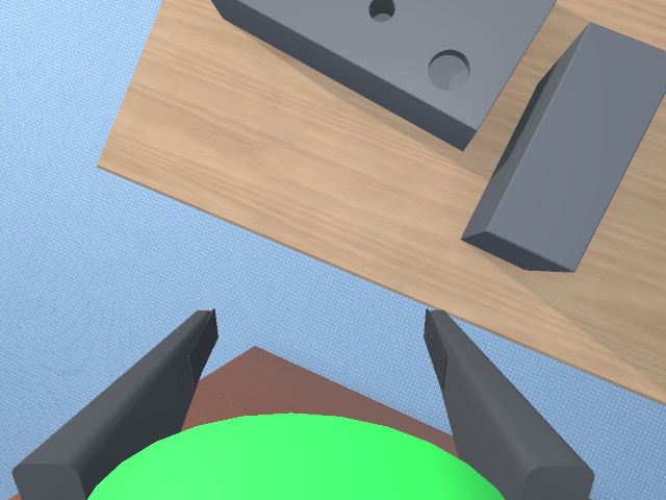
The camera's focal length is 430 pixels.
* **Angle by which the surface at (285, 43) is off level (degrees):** 90
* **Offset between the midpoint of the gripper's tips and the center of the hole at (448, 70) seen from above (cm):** 14.7
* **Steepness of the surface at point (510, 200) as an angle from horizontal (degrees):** 1
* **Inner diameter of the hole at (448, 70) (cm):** 2.5
